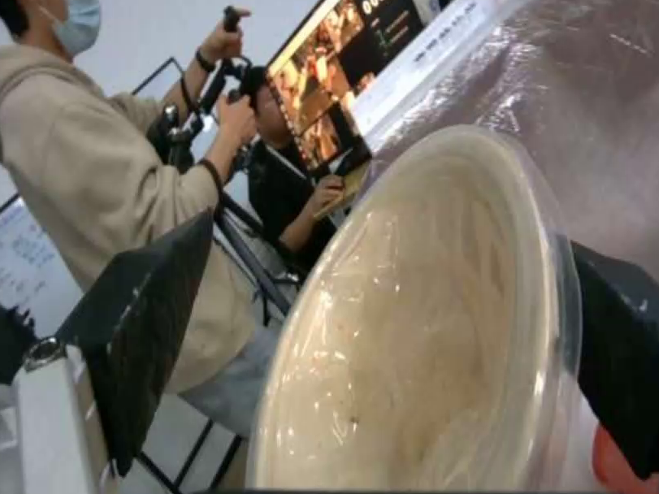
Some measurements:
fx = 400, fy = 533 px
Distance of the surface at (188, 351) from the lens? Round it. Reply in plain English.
Along the camera's viewing axis, the surface at (188, 351) is 38 in out.
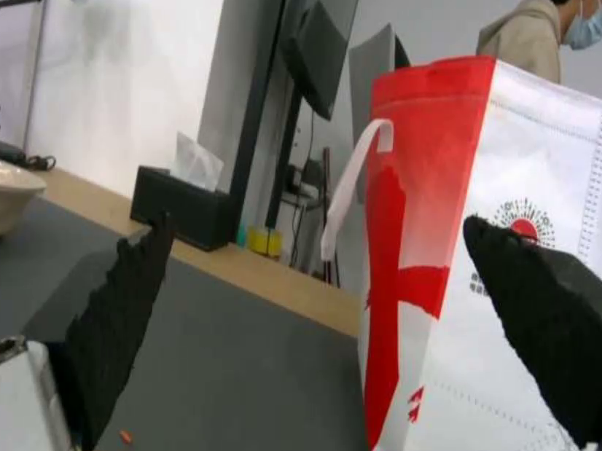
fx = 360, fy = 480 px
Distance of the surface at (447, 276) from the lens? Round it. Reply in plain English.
Along the camera's viewing axis, the surface at (447, 276) is 10 in out.
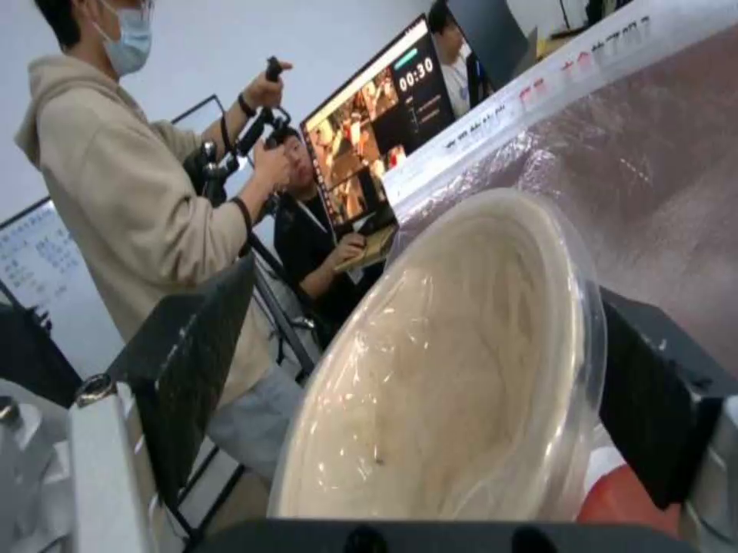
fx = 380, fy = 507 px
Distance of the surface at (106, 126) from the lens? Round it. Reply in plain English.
Along the camera's viewing axis, the surface at (106, 126) is 29 in out.
